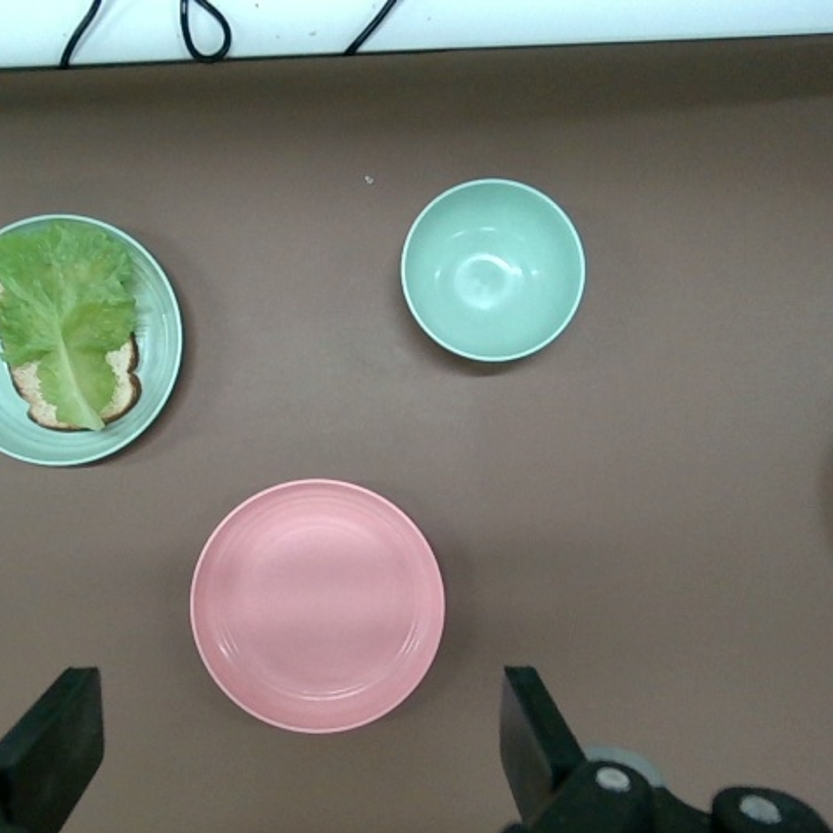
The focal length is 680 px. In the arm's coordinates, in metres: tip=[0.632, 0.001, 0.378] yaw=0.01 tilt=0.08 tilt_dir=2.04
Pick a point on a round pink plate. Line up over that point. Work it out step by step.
Round pink plate: pixel (320, 606)
Going straight down, the gripper lands at: (351, 498)
Gap right in the picture ≈ -0.027 m
Gap up in the picture ≈ -0.088 m
Picture right, in the arm's axes = (cos(yaw), sin(yaw)) = (cos(0.01), sin(0.01)) = (1.000, 0.010)
Picture up, in the arm's axes = (-sin(yaw), cos(yaw)) = (-0.010, 1.000)
Move = gap right × picture right + gap up × picture up = -0.027 × (1.000, 0.010) + (-0.088) × (-0.010, 1.000) = (-0.026, -0.088) m
Target = tip + move = (0.632, 0.001) + (-0.026, -0.088) = (0.606, -0.087) m
Length of the move = √((-0.026)² + (-0.088)²) = 0.092 m
Already lined up (within 0.02 m)? 0.092 ≥ 0.02, so no
